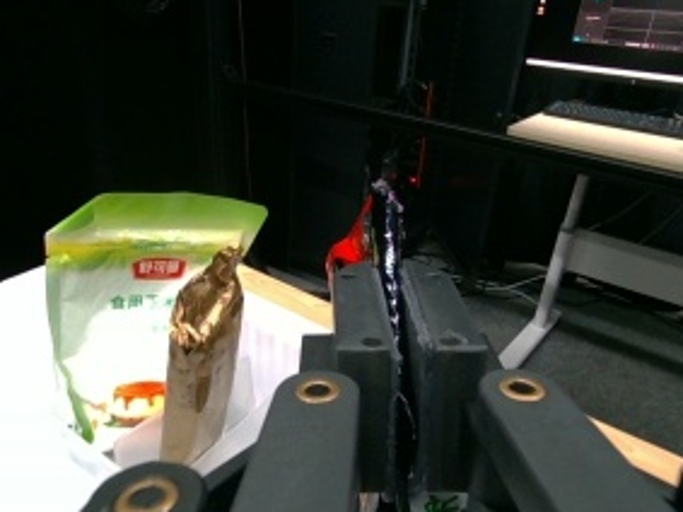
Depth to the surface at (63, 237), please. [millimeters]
Close to 351 mm.
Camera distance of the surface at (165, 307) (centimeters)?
40.1 cm from the camera.
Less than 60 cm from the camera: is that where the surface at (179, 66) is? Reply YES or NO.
NO.
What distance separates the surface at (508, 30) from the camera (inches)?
60.3 in or so.
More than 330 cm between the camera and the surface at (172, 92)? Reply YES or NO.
NO.
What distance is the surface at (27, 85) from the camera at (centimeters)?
It's roughly 121.4 cm from the lens.
